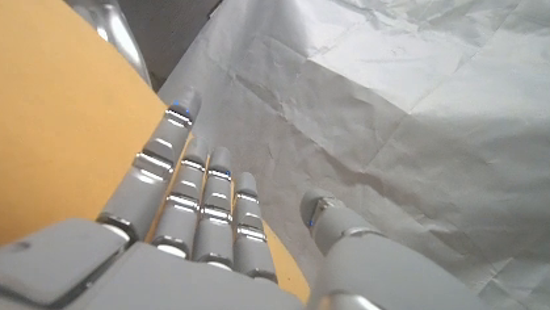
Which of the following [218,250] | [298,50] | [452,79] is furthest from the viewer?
[298,50]

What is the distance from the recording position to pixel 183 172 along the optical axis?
0.128 m

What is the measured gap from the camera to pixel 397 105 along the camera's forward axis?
551mm

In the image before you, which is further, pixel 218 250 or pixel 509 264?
pixel 509 264

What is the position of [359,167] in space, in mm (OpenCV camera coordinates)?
(149, 24, 556)

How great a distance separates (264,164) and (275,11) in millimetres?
351

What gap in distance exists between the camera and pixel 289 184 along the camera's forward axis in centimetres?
61.8

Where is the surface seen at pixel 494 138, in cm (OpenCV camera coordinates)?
(31.9, -1.8, 48.2)

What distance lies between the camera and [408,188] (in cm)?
51.0

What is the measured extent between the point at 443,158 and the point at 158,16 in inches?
54.44

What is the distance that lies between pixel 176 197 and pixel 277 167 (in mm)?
529

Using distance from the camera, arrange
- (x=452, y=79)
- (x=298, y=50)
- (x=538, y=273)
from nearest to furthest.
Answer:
(x=538, y=273), (x=452, y=79), (x=298, y=50)

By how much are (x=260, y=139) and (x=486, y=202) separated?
41.5cm

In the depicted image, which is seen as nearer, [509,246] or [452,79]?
[509,246]

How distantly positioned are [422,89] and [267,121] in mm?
299

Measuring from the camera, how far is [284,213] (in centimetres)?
60.7

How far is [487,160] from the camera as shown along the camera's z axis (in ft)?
1.563

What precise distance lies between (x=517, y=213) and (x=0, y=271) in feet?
1.849

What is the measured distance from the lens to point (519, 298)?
427 mm

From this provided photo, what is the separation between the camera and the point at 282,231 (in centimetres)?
59.8

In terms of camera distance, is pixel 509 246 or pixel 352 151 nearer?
pixel 509 246

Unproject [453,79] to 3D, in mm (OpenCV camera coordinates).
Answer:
(297, -113, 557)

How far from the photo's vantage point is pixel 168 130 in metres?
0.125
